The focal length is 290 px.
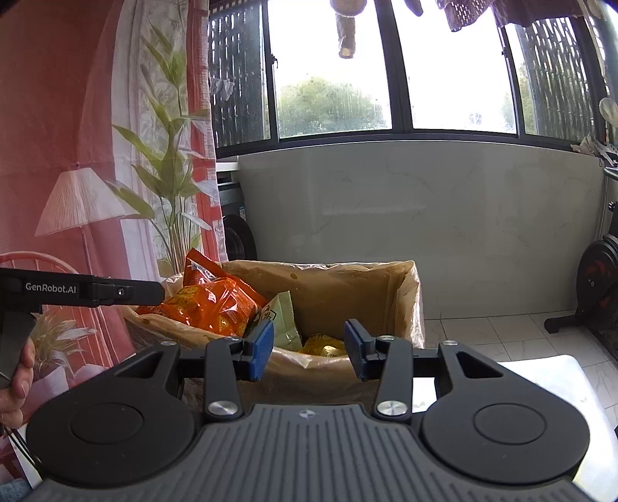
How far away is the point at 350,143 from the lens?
4.456 ft

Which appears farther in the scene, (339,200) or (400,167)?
(339,200)

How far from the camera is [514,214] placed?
1227 millimetres

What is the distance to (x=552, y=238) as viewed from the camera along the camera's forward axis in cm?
118.3

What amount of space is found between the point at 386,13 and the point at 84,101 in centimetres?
161.6

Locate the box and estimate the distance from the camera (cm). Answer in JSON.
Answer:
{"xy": [348, 294], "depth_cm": 35.6}

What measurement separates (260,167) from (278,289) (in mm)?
1260

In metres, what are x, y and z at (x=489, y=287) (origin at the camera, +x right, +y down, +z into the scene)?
(1.016, 0.179, 1.372)

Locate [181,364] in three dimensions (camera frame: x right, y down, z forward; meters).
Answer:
(-0.040, 0.035, 0.082)

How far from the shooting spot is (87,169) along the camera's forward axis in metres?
0.455

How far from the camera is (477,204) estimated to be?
127.5cm

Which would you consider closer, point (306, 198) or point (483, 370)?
point (483, 370)

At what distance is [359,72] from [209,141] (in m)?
1.035

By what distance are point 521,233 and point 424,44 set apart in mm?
1177

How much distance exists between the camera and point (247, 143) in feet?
5.203

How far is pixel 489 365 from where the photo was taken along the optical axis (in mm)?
69

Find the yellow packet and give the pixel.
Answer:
(323, 346)

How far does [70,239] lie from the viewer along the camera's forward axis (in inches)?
17.02

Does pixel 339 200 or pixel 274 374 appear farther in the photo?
pixel 339 200

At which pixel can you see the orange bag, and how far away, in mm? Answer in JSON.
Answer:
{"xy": [216, 305], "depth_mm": 305}
